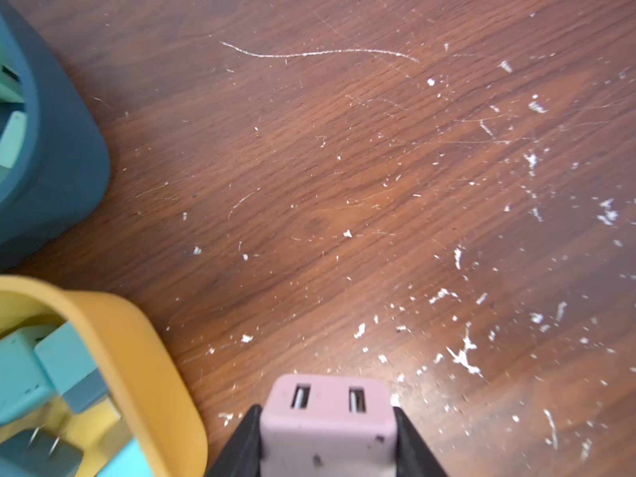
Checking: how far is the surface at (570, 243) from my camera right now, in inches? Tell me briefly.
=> In this image, the depth of the surface at (570, 243) is roughly 7.6 inches.
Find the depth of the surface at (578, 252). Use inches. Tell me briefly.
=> Along the camera's viewing axis, the surface at (578, 252) is 7.5 inches out.
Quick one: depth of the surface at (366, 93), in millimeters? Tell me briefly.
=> The distance between the lens and the surface at (366, 93) is 200 millimeters.
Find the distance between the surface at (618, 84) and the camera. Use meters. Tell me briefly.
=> From where the picture was taken, the surface at (618, 84) is about 0.205 meters away.
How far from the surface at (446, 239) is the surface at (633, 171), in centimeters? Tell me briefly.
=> The surface at (633, 171) and the surface at (446, 239) sit about 15.0 centimeters from each other.
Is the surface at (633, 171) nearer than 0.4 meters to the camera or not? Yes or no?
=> yes
